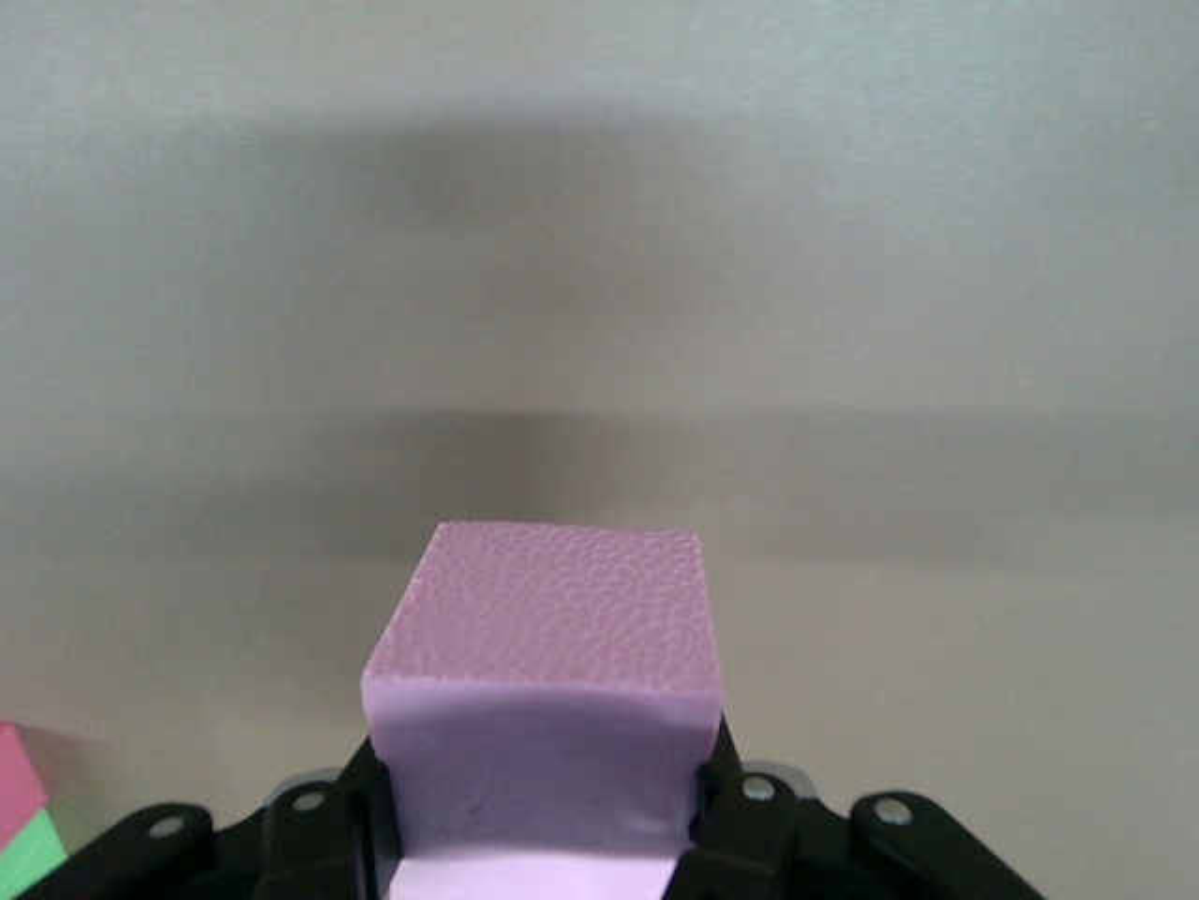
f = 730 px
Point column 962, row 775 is 0.0 centimeters above the table.
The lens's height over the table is 25.3 centimeters.
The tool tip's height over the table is 13.1 centimeters.
